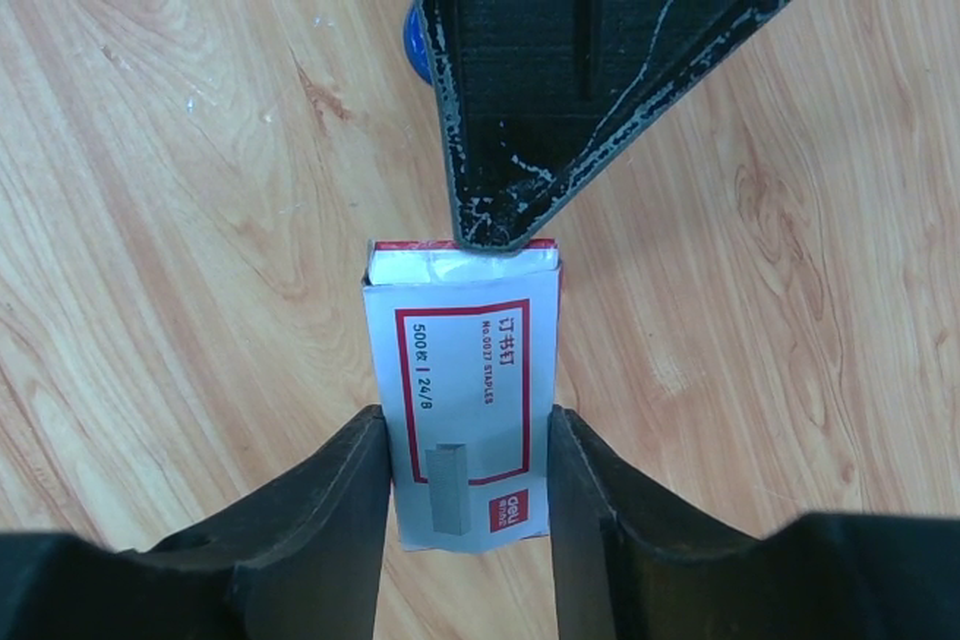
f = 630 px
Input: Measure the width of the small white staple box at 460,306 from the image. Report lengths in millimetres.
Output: 37mm.
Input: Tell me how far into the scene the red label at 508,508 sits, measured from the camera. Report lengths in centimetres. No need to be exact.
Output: 15cm.
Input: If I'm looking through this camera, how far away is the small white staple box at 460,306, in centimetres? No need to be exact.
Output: 12cm.
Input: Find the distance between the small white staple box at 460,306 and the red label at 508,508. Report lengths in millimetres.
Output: 53mm.
